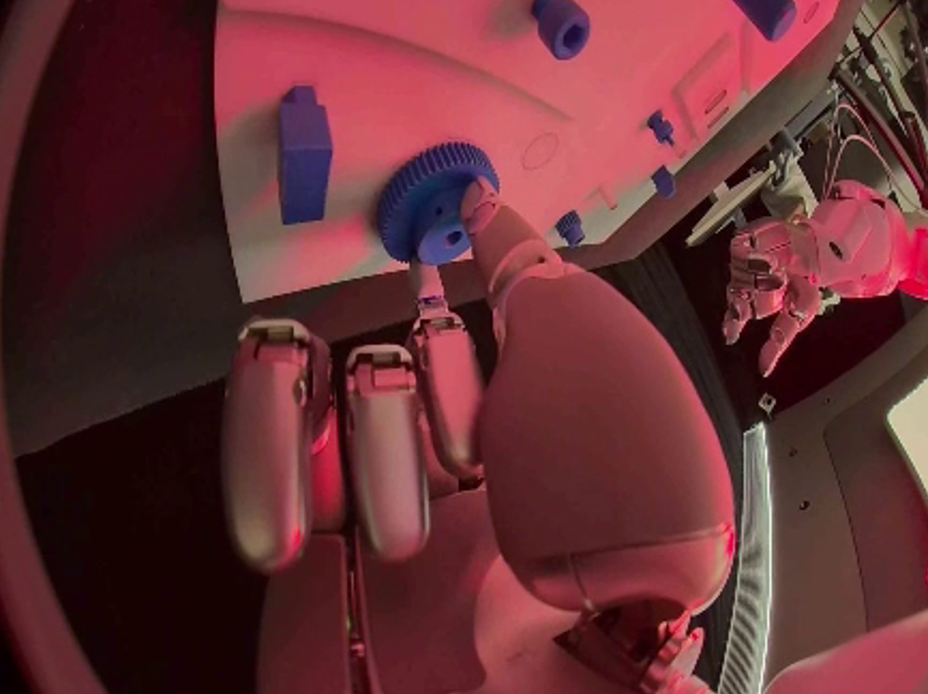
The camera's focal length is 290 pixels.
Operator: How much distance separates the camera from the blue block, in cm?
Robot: 5.4
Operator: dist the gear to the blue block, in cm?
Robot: 6.3
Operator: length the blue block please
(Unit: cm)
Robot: 3.1
